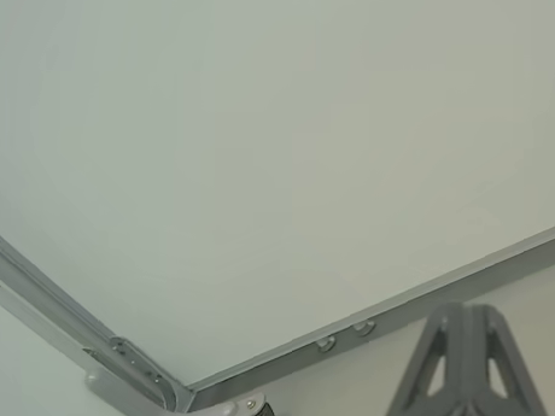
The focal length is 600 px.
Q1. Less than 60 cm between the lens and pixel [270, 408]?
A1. no

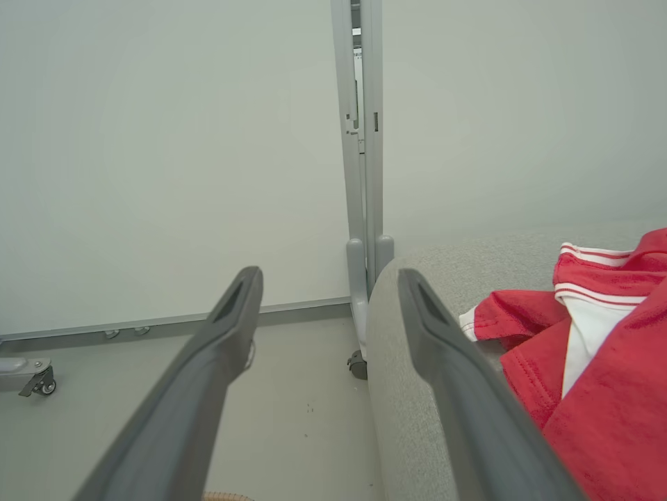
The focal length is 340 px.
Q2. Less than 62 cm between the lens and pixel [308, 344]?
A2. no

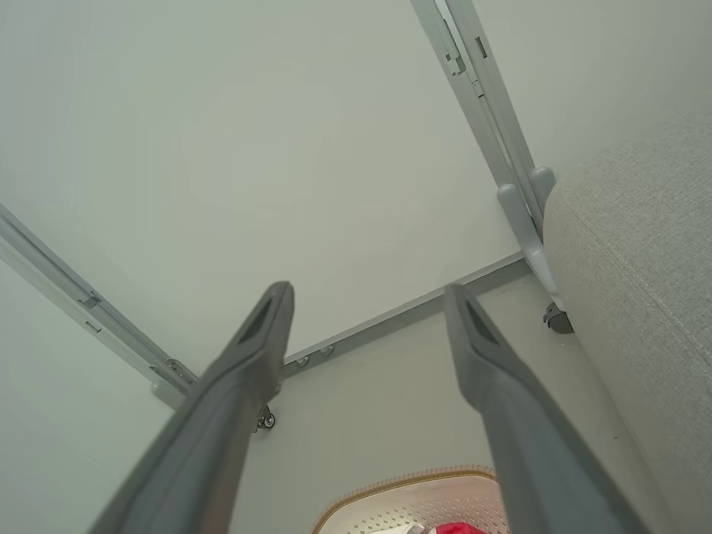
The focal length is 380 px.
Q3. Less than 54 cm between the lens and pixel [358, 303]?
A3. no

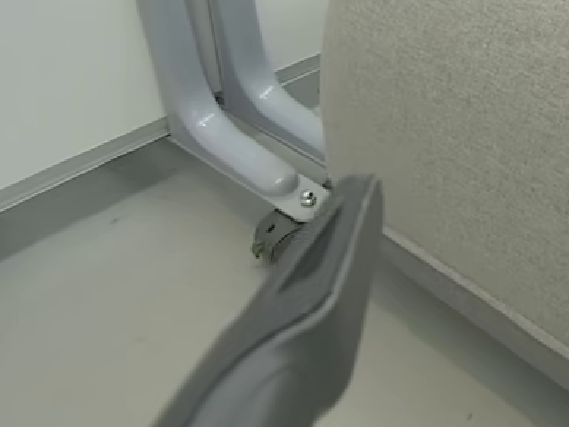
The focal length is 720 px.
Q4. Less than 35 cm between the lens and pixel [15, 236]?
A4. no

